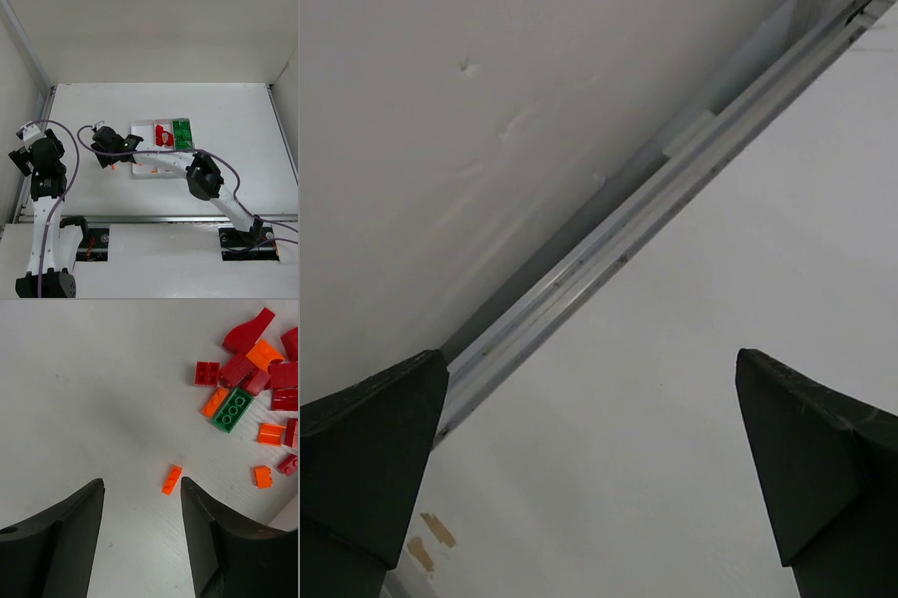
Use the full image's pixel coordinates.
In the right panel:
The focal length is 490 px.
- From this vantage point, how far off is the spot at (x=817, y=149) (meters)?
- 0.417 metres
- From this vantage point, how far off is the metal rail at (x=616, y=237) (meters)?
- 0.425 metres
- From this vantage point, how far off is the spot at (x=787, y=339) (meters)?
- 0.355 metres
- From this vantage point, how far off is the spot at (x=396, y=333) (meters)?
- 0.379 metres
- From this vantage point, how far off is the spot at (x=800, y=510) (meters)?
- 0.100 metres
